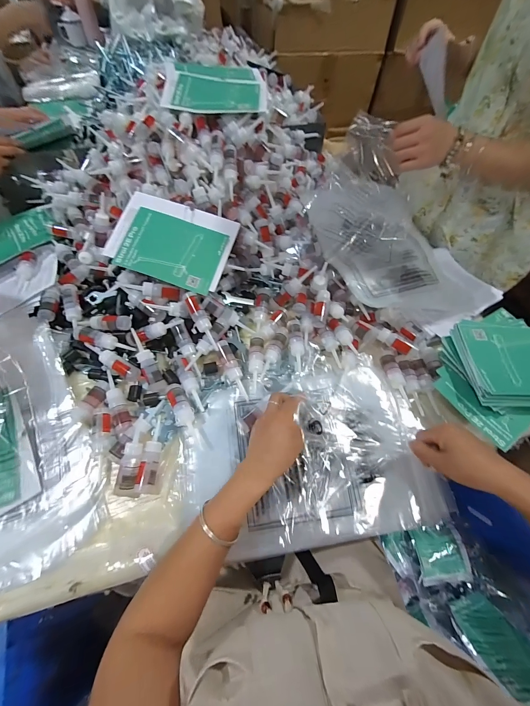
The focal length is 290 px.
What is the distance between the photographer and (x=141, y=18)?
1.042 metres

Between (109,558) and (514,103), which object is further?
(514,103)

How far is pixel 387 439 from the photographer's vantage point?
45.1cm

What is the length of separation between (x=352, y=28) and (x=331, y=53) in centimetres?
11.9

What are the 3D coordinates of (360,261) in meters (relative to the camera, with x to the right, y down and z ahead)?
(0.193, -0.185, 0.574)

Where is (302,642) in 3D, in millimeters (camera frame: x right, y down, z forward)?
(34, 256, 253)

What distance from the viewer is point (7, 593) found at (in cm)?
36.2

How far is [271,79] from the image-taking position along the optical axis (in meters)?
0.786

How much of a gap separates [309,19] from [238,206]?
121.6 cm

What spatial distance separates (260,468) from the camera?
1.223ft

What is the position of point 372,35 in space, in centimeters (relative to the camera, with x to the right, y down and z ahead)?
(46.4, -136.6, 122.7)

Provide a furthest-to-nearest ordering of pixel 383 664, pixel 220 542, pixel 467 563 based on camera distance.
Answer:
pixel 467 563
pixel 220 542
pixel 383 664

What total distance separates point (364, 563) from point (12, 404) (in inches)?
23.80

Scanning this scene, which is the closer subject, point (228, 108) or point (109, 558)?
point (109, 558)

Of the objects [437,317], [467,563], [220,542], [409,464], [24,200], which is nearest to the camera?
[220,542]

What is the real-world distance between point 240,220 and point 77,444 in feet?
1.576

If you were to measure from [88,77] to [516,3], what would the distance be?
1.356m

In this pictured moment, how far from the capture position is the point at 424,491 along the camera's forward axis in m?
0.430

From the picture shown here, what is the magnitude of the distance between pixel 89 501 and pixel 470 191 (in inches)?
33.42

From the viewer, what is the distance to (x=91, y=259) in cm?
55.3

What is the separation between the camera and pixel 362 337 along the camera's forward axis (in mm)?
528

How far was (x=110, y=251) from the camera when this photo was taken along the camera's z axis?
1.663 feet

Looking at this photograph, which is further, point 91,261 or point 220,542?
point 91,261
